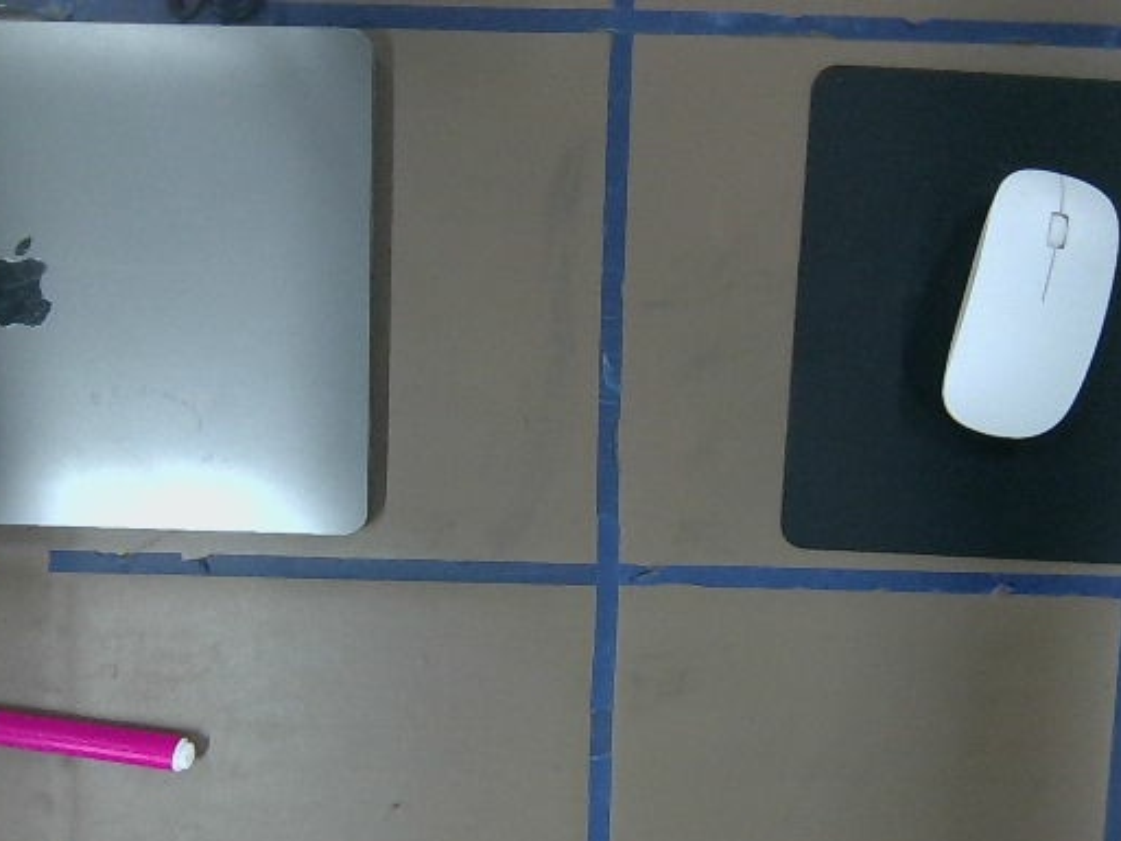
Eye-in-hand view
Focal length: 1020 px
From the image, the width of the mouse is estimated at 6 cm.
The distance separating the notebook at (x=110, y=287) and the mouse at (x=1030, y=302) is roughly 39 cm.
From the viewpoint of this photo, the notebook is 44 cm away.
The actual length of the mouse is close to 11 cm.
